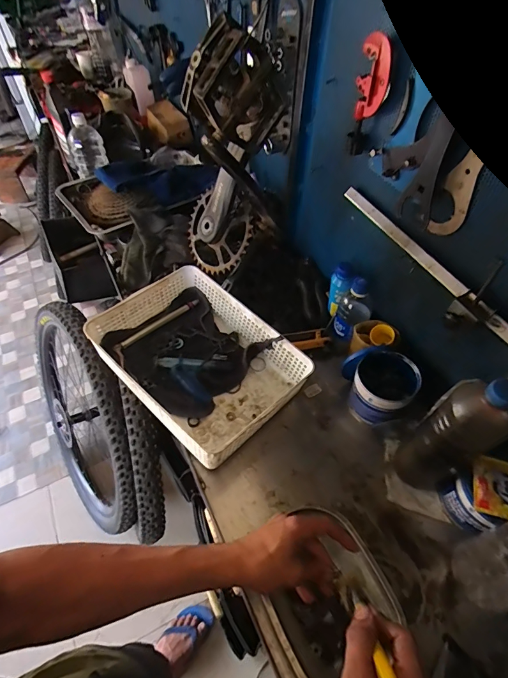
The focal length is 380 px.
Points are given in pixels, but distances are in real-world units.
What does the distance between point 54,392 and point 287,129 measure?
1154mm

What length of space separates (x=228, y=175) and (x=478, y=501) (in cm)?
54.9

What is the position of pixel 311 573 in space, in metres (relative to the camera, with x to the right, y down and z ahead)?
(0.067, 0.272, 0.437)

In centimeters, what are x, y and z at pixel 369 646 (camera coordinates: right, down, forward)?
(10.7, 28.5, 35.1)

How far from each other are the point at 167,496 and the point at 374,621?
103.8 cm

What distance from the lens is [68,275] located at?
109.5 cm

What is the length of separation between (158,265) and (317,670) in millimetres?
755

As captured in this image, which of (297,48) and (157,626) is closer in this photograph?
(297,48)

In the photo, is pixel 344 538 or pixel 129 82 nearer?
pixel 344 538

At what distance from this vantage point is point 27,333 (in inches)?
72.38

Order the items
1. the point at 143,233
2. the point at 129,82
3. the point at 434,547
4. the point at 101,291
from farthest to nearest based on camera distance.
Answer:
the point at 129,82 > the point at 101,291 > the point at 143,233 > the point at 434,547

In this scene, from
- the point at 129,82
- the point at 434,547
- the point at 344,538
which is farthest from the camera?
the point at 129,82

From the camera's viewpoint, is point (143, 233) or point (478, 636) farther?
point (143, 233)

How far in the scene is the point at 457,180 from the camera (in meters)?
0.481

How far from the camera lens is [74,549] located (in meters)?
0.371

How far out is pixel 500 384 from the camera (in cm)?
40.1

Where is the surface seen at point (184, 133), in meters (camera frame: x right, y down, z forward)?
(-0.223, -0.655, 1.206)

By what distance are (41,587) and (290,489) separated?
35.8 centimetres

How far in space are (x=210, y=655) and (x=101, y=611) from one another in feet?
3.251

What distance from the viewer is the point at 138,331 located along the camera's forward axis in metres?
0.725

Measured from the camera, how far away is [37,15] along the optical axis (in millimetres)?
1973

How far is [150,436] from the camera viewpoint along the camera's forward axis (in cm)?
86.4

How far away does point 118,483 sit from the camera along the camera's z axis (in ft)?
3.099
